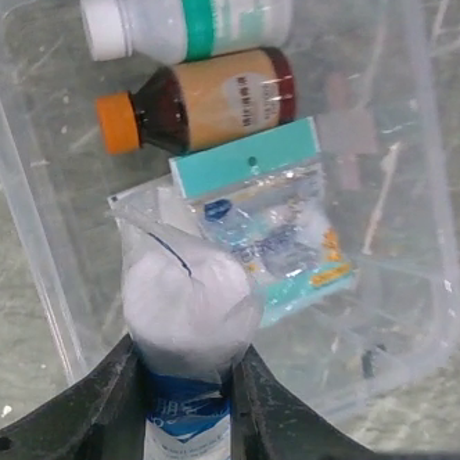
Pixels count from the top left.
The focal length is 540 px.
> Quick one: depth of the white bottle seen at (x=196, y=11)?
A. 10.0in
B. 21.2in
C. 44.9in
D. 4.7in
A. 10.0in
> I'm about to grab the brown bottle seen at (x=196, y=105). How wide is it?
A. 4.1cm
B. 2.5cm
A. 4.1cm
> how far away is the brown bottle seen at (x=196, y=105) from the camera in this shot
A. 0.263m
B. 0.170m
A. 0.263m
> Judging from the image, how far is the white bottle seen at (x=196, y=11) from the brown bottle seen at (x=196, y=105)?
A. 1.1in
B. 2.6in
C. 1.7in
C. 1.7in
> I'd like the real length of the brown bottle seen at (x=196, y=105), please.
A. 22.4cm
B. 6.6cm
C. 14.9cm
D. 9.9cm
D. 9.9cm
